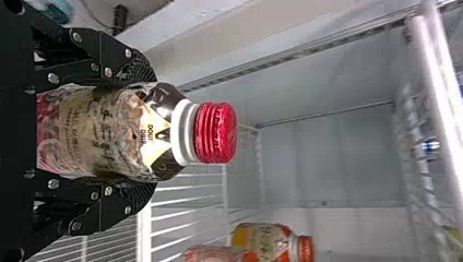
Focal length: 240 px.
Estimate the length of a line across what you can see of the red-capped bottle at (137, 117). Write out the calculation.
Actual size ≈ 5.7 cm
Endpoints: (137, 83), (137, 180)
Apparent size = 180 − 83 = 97 px
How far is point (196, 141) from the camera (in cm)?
13.0
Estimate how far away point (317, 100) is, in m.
0.41
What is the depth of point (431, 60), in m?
0.15
